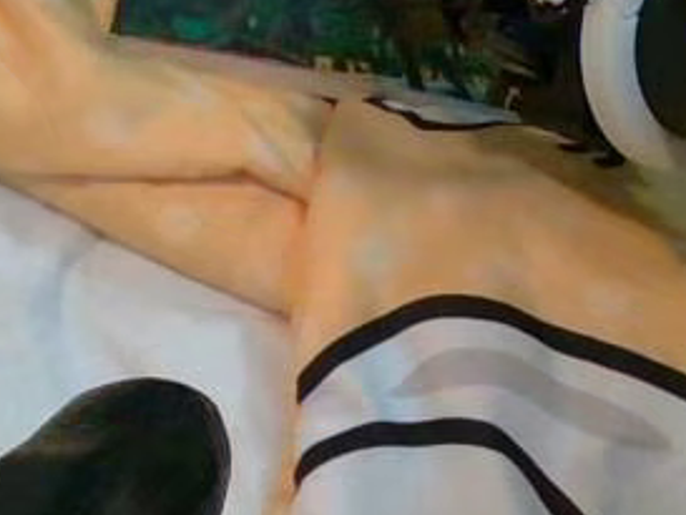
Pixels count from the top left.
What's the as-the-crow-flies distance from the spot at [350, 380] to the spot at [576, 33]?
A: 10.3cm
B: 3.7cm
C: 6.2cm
A
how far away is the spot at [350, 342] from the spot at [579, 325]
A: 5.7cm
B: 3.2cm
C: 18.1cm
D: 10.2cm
A
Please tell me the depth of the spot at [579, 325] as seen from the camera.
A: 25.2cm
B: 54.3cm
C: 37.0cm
A
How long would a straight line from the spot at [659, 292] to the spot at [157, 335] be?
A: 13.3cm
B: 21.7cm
A
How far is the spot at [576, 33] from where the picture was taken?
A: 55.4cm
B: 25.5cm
B
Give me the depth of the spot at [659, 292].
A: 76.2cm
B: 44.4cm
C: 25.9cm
C
